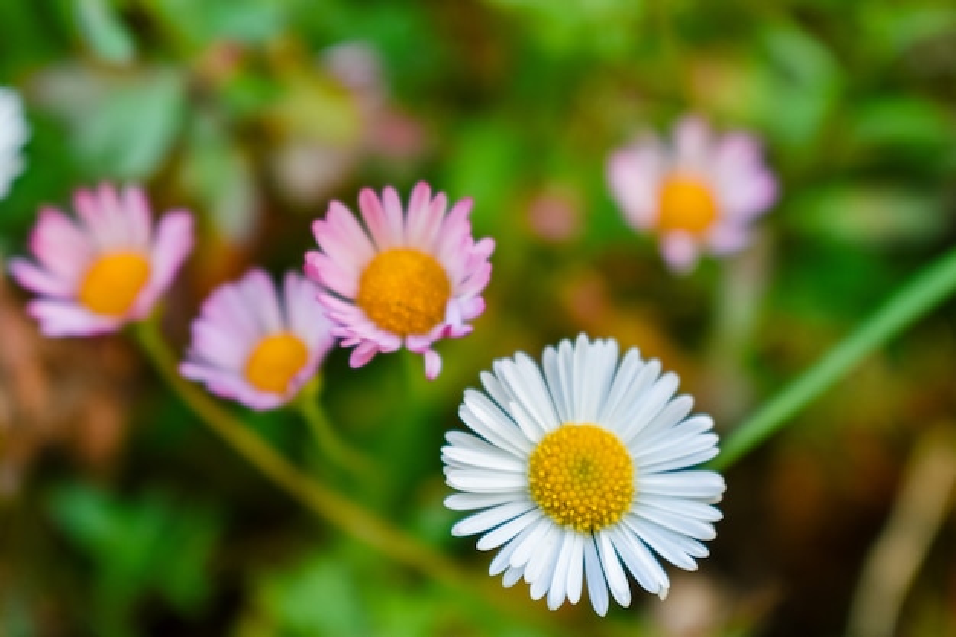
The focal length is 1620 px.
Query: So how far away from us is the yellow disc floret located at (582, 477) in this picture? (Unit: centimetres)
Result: 12.3 cm.
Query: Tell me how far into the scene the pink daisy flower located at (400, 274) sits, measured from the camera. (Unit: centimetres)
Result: 13.2 cm.
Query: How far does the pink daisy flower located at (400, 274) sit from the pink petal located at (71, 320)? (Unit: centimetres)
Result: 3.3 cm.
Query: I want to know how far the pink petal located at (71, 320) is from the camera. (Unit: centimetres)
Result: 14.5 cm.
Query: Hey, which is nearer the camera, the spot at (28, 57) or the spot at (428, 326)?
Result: The spot at (428, 326).
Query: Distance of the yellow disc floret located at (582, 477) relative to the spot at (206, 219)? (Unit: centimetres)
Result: 6.6 cm.
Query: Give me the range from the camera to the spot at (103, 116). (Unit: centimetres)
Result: 16.9 cm.
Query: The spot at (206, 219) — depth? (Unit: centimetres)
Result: 17.4 cm.
